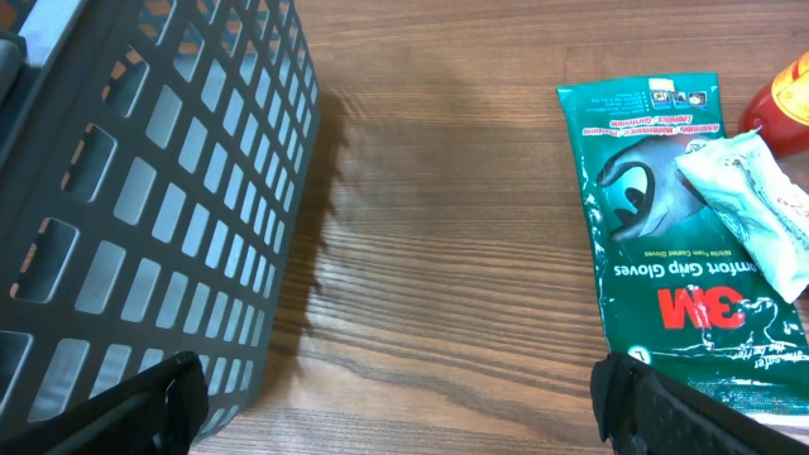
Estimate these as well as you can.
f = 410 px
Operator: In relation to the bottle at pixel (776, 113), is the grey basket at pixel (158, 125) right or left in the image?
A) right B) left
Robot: B)
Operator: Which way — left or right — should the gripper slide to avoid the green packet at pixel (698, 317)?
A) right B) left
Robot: B)
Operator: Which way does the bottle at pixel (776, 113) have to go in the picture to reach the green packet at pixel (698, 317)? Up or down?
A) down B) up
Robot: A)
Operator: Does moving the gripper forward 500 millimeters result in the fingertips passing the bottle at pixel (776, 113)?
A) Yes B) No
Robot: A)
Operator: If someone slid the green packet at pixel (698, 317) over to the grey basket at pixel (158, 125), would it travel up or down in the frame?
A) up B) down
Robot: A)
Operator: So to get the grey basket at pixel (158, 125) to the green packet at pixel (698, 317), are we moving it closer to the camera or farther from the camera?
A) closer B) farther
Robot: B)
